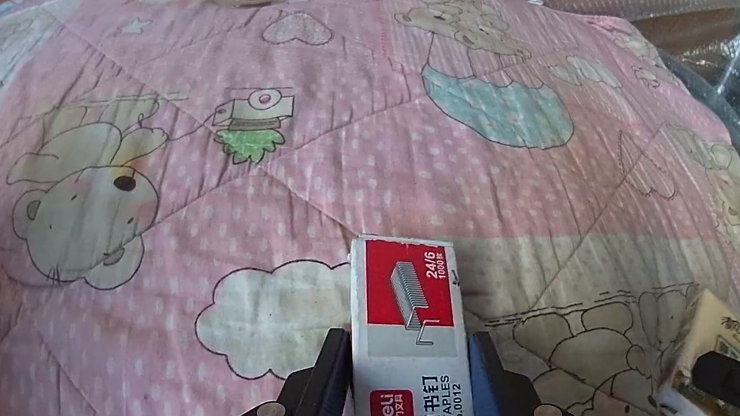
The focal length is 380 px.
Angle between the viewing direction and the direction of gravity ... 37°
